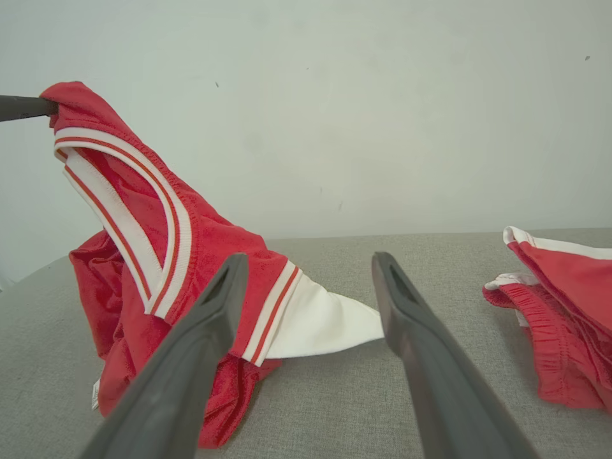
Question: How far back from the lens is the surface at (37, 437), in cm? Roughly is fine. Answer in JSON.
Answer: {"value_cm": 25}

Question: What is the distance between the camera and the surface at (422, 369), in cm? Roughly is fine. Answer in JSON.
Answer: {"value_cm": 7}

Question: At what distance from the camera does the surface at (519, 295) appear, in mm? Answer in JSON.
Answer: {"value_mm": 217}

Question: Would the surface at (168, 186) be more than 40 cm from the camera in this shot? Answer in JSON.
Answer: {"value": false}

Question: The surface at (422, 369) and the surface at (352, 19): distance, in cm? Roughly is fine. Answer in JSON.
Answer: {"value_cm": 52}

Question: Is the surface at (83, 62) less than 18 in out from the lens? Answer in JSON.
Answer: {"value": false}

